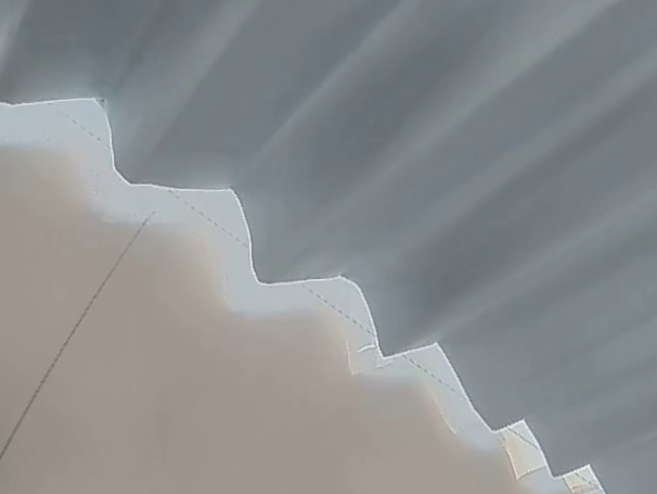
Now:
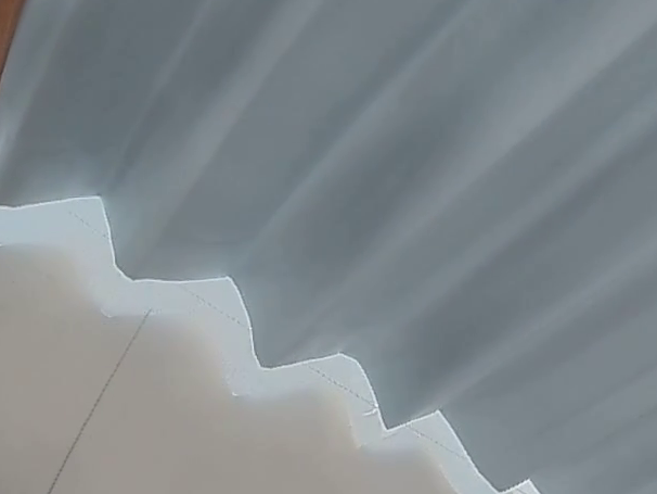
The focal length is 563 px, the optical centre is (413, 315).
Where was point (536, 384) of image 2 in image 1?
[539, 322]
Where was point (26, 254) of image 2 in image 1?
[22, 154]
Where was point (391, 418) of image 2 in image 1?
[388, 346]
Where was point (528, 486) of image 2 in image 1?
[522, 427]
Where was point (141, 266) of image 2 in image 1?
[141, 171]
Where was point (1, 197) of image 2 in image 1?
out of view
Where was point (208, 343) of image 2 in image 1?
[205, 254]
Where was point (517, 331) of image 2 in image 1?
[525, 262]
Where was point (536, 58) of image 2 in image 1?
out of view
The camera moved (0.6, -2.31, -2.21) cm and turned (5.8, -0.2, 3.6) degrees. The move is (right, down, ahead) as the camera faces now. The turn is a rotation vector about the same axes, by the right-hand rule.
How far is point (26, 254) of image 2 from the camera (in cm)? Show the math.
In image 1: (22, 154)
Lens distortion: too large to triangulate
Depth by eye ~ 56.2 cm
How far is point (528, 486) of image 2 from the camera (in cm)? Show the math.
In image 1: (522, 427)
Lens distortion: small
With the camera's turn undone = (522, 427) rotated by (-5.8, 0.2, -3.6) degrees = (536, 480)
Parallax in x = 536 - 528 = 8 px, too small to triangulate
Depth by eye ~ 95.9 cm
